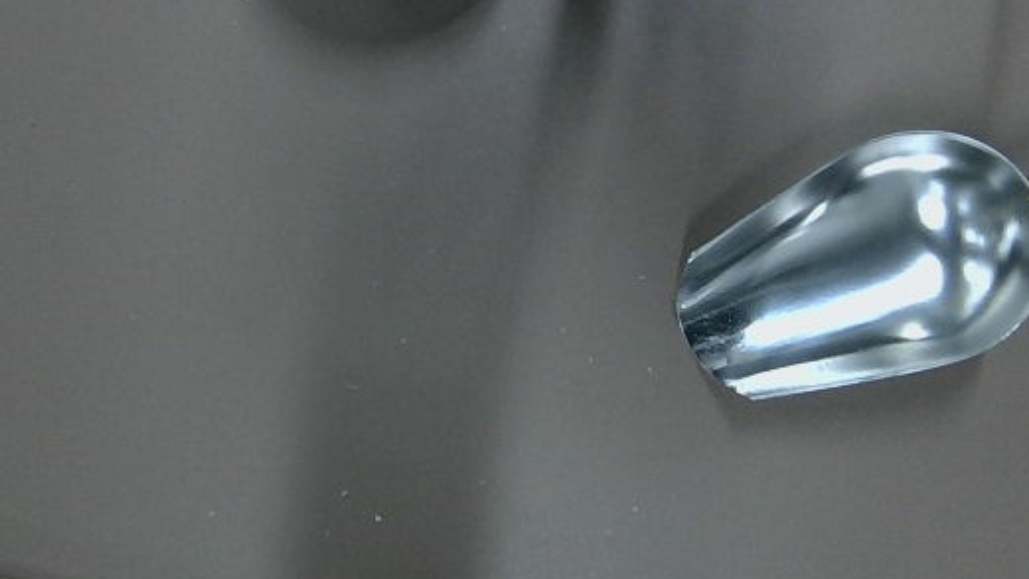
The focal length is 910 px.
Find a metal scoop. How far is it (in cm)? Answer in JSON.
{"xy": [897, 261], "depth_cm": 38.6}
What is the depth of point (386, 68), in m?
0.441
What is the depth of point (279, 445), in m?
0.430
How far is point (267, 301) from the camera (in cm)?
43.6
